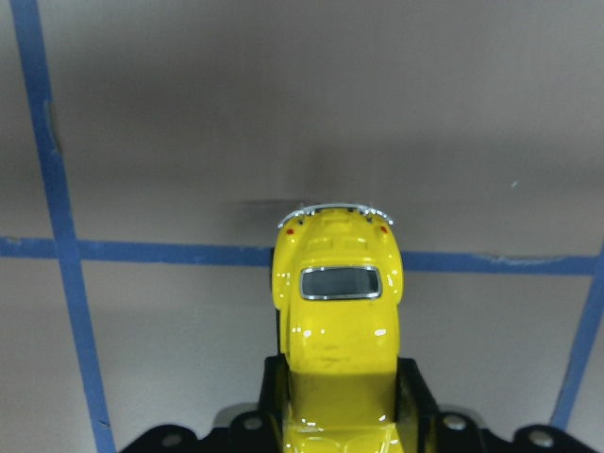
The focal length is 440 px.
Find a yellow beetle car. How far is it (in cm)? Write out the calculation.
Location: (336, 280)
Opposite edges: (279, 328), (398, 328)
Apparent span = 398 - 279 = 119 px
Physical span ≈ 4.0 cm
Distance = focal length · physical span / apparent span = 440 · 4.0 / 119 = 14.8 cm
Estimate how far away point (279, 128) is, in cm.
17.7
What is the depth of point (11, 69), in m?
0.170
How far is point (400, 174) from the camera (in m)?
0.183
